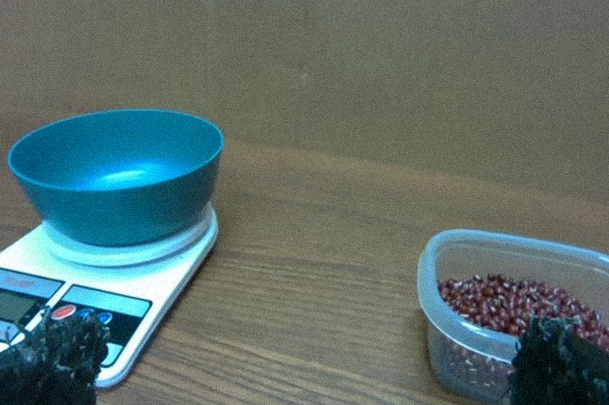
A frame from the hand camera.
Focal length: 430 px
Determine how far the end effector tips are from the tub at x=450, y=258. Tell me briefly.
Around 25.6 cm, I'd say.
